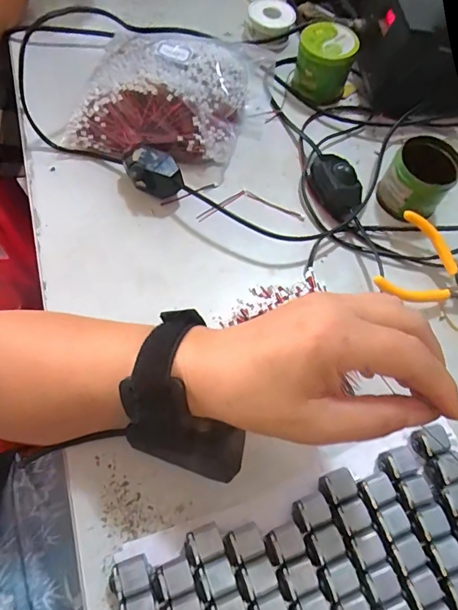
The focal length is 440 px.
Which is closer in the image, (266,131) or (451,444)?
(451,444)

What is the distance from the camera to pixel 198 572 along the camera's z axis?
26.2 centimetres

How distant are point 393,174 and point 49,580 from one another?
454mm

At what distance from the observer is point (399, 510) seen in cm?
28.6

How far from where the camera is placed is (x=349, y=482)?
290 mm

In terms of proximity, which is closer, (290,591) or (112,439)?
(290,591)

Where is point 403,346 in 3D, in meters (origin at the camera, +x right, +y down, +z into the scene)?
(0.074, 0.018, 0.186)

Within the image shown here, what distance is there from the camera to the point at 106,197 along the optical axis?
398 mm

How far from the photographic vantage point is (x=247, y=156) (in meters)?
0.419

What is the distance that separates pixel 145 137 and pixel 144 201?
5.9 cm

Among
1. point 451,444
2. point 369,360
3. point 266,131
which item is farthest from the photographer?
point 266,131

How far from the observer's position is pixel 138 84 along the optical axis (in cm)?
38.1

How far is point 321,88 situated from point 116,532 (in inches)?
17.30

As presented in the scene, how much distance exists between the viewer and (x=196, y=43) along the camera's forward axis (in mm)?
421

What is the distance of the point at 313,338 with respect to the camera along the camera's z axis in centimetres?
18.8

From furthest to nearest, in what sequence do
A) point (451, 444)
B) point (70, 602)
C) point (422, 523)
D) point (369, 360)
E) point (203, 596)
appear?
point (70, 602) > point (451, 444) > point (422, 523) > point (203, 596) > point (369, 360)

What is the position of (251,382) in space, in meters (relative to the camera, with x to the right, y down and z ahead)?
(0.010, 0.036, 0.199)

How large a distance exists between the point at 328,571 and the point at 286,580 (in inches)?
1.02

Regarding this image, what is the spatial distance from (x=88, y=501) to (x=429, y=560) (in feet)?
0.730

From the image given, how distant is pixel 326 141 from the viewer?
42.9 centimetres

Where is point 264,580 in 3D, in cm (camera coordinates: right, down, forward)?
(2.2, 16.7, 26.4)

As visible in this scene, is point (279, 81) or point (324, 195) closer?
point (324, 195)

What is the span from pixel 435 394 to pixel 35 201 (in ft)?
1.142
